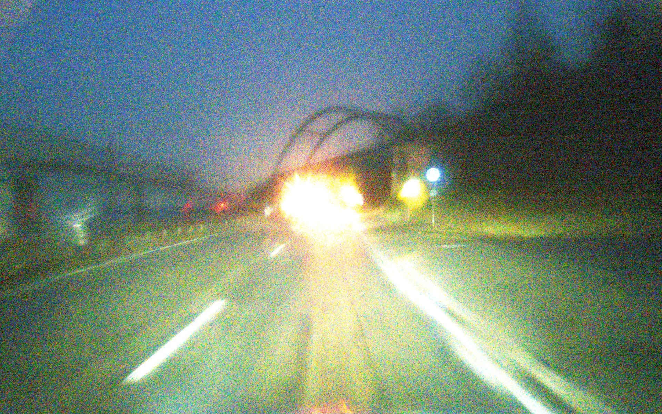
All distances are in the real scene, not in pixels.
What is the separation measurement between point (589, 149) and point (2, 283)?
856 inches

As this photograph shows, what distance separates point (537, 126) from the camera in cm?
3022

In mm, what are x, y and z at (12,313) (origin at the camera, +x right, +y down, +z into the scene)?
(-4790, 1543, 8229)

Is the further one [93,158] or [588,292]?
[93,158]

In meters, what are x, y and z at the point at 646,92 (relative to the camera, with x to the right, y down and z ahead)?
(13.31, -4.53, 23.90)

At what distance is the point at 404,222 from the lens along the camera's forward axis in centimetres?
3614

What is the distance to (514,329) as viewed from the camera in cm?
711

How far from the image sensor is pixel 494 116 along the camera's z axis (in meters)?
40.1

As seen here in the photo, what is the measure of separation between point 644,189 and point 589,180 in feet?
12.8

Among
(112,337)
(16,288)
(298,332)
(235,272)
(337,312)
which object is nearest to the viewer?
(112,337)

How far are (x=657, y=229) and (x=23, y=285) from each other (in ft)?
53.9

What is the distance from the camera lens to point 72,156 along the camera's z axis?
53.2 m

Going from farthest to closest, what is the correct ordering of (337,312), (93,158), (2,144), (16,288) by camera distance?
(93,158) > (2,144) > (16,288) > (337,312)

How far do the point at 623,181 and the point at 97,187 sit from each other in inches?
2089

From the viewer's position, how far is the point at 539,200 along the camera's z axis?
2347 centimetres

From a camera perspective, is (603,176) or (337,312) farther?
(603,176)

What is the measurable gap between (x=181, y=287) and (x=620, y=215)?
14333 millimetres

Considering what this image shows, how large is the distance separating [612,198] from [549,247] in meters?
3.62

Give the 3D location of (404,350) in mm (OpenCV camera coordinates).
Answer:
(765, 1573, 6283)

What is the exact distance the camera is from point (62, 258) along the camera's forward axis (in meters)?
14.0

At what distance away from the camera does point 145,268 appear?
1367 cm

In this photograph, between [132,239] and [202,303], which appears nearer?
[202,303]

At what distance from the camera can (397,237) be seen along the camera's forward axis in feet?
119
